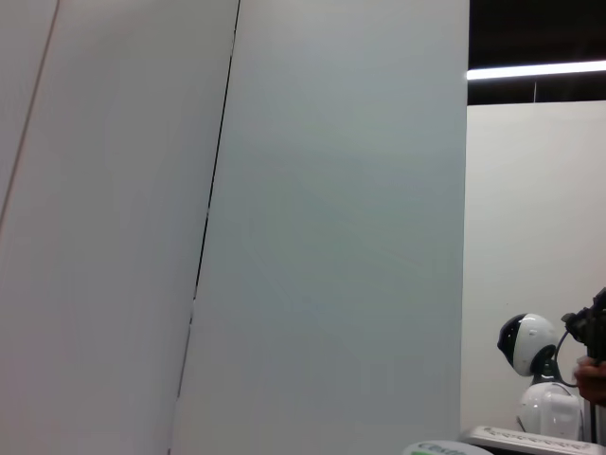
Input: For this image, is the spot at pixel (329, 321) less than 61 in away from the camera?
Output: yes
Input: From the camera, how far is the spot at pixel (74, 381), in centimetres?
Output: Depth: 62.4 cm.
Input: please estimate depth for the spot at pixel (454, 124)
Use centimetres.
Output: Approximately 87.4 cm.
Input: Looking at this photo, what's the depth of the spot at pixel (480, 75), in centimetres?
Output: 383.6 cm, roughly.
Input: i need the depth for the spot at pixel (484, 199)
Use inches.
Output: The spot at pixel (484, 199) sits about 111.0 in away.
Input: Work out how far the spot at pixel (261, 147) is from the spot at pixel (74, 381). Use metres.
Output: The distance is about 0.465 m.
